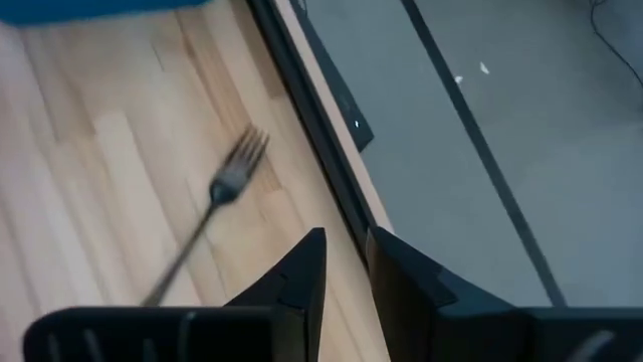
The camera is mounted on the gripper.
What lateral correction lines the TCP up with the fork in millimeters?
left 82
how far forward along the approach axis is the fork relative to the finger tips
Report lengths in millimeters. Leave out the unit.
151
